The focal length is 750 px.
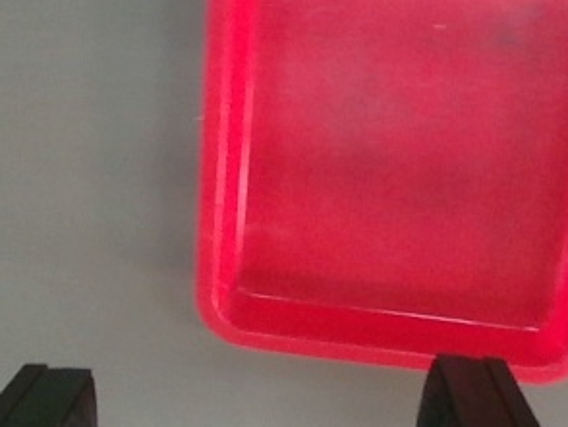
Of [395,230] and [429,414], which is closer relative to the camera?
[429,414]

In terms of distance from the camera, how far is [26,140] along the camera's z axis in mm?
509

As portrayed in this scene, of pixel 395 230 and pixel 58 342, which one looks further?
pixel 58 342

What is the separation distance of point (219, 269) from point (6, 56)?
0.197 metres

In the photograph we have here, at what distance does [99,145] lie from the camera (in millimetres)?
504

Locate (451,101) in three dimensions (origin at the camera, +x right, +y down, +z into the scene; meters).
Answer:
(0.105, -0.070, 0.460)

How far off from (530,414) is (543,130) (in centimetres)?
33.6

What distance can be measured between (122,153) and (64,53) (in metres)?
0.076

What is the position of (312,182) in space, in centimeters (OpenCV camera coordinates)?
(1.9, -2.1, 49.4)

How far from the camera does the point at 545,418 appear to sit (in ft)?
1.803

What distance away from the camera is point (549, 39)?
0.437m

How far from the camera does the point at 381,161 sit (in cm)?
48.2

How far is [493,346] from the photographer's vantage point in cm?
51.5

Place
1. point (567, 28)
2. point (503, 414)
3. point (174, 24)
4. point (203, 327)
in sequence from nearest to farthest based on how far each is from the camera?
point (503, 414) < point (567, 28) < point (174, 24) < point (203, 327)

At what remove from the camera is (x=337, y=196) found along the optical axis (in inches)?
19.51

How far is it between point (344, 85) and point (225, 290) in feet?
0.538

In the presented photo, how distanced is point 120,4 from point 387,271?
24.8 cm

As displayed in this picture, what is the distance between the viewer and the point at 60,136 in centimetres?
50.5

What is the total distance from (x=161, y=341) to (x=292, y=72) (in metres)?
0.226

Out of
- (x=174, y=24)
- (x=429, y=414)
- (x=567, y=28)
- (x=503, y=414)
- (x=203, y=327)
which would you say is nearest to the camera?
(x=503, y=414)

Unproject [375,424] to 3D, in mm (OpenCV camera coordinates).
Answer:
(68, 155, 569)

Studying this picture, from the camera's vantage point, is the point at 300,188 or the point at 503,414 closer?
the point at 503,414

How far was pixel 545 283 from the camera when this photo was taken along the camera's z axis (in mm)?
503
